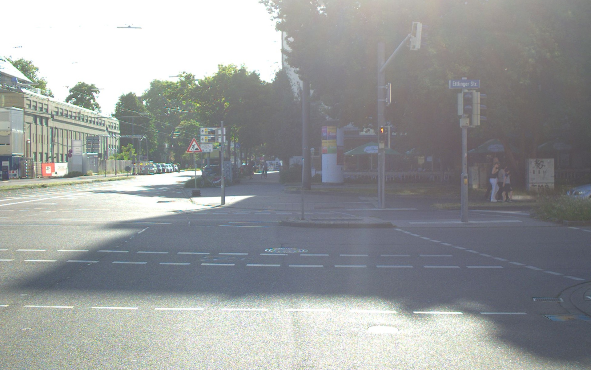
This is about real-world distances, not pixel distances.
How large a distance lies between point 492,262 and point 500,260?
0.41 metres

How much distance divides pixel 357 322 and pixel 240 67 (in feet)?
223

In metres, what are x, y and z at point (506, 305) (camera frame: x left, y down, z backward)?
(-2.47, 1.43, -12.25)

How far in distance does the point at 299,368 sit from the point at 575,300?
5631 millimetres

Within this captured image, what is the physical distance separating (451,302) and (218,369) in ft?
16.2

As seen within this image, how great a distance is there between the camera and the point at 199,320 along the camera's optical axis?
35.3ft

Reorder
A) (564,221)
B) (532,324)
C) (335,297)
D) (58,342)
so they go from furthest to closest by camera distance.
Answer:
(564,221)
(335,297)
(532,324)
(58,342)

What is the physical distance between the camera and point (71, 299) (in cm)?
1226

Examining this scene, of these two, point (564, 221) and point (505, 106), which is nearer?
point (564, 221)

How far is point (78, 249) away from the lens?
61.5 feet

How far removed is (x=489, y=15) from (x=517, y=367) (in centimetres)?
3607

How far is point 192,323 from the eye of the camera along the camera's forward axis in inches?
414

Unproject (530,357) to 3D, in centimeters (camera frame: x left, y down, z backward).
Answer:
(-201, 148, -895)

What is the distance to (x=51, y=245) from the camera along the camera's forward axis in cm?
1934

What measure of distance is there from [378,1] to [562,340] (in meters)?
38.3

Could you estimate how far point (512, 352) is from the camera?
30.0ft

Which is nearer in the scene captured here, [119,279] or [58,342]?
[58,342]

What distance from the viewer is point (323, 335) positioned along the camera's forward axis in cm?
978

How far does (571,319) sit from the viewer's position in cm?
1127

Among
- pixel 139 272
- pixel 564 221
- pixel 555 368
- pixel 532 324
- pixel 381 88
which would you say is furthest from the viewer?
pixel 381 88

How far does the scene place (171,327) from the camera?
1022cm

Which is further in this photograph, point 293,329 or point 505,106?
point 505,106

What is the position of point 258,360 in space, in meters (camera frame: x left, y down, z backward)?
(0.29, 1.46, -8.66)
